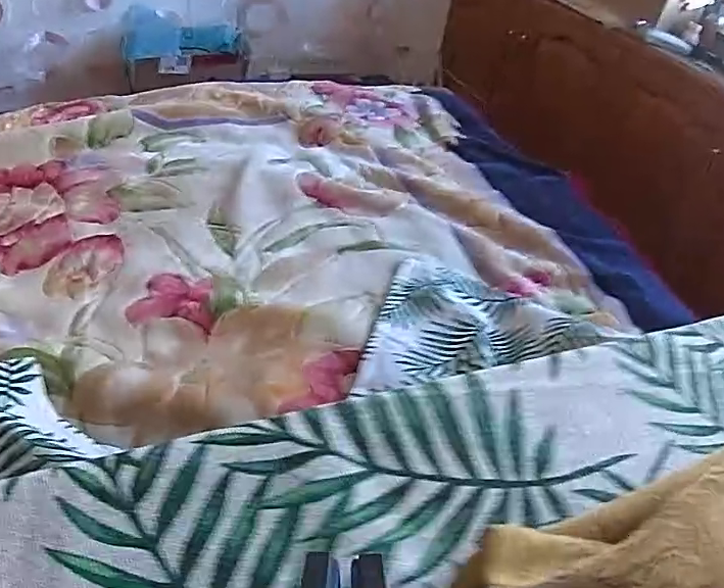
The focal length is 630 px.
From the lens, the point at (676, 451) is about 19.6cm away.
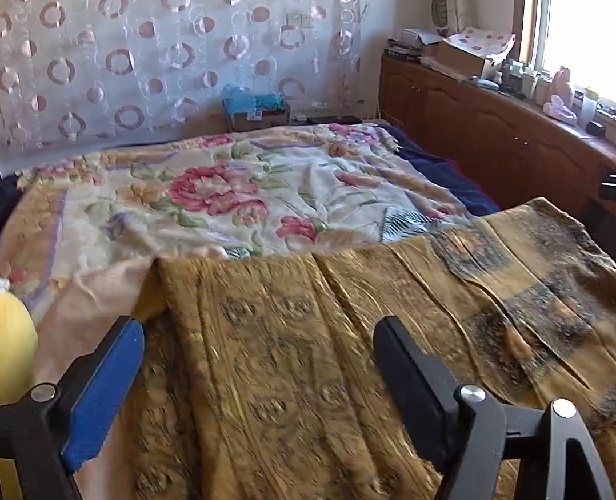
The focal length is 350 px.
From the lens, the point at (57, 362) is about 19.0cm away.
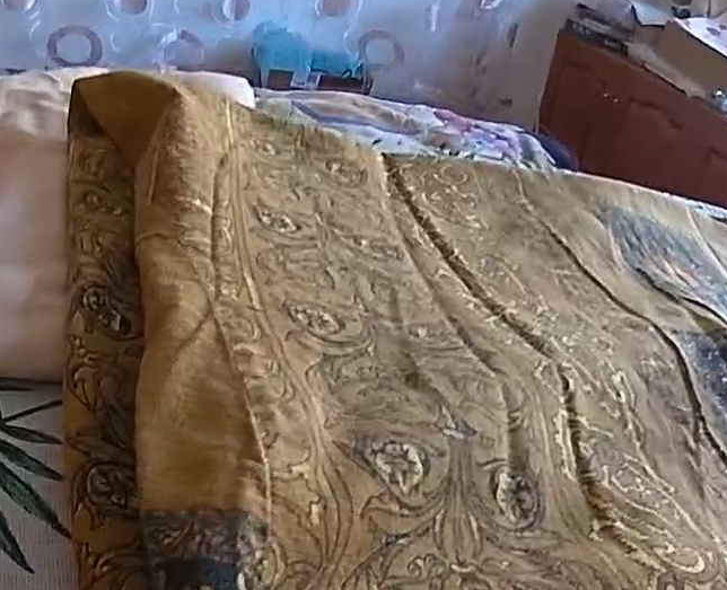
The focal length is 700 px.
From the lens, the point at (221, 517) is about 13.3cm away.
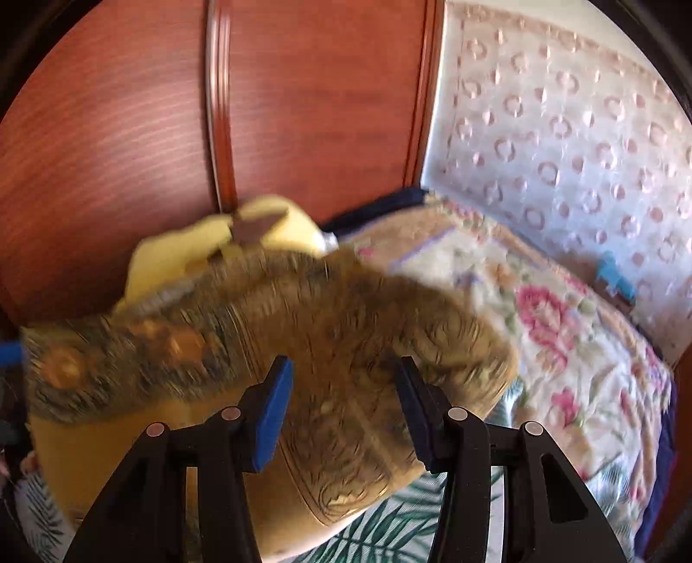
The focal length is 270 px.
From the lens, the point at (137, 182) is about 37.7cm away.
